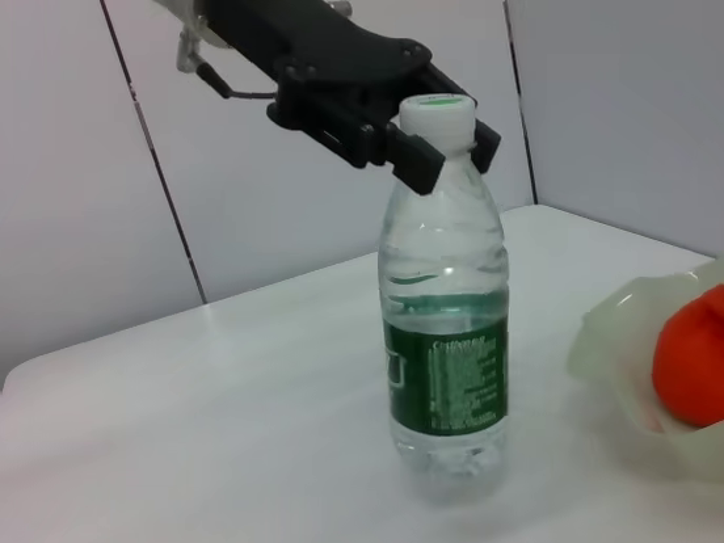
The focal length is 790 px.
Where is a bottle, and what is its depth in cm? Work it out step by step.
Position in the image: (443, 272)
Endpoints: (381, 289), (508, 289)
Span in pixels = 508 - 381 = 127 px
True span ~ 6.1 cm
Depth = focal length * true span / span in pixels = 790 * 6.1 / 127 = 37.9 cm
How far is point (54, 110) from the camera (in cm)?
72.4
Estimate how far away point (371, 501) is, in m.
0.45
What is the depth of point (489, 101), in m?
0.89
